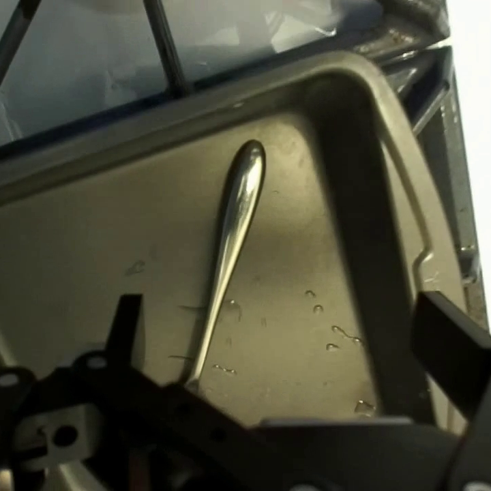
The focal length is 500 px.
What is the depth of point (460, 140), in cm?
25.7
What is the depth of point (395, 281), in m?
0.211
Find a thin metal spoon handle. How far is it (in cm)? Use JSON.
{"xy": [249, 164], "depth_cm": 22.8}
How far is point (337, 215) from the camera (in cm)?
23.6
